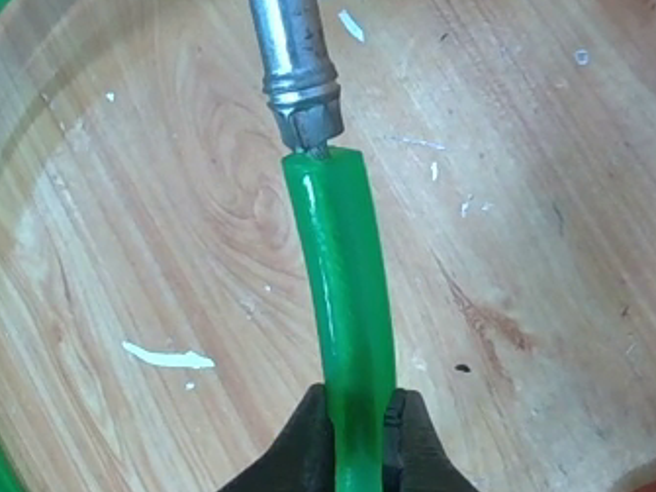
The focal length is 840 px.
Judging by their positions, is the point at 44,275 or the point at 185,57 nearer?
the point at 185,57

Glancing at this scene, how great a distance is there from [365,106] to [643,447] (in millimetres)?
97

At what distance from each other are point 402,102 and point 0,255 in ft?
0.494

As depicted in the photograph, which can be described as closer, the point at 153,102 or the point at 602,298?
the point at 602,298

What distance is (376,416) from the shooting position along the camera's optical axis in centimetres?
13.3

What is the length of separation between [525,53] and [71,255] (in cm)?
15.0

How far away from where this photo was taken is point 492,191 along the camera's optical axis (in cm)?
18.1

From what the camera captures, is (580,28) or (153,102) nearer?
(580,28)

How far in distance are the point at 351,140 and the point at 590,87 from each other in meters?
0.057

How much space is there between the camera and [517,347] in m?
0.183

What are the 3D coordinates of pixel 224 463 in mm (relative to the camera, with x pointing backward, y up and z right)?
(-237, -61, -29)

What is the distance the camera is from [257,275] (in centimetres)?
22.0

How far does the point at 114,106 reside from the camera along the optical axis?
0.782 feet

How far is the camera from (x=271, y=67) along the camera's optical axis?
124mm

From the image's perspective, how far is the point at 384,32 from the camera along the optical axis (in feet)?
0.624

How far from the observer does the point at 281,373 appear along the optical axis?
22.1 centimetres

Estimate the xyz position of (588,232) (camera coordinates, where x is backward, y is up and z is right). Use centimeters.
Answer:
(-17.1, 0.3, 5.4)

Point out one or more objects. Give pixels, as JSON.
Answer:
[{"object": "green cable", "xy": [349, 304]}]
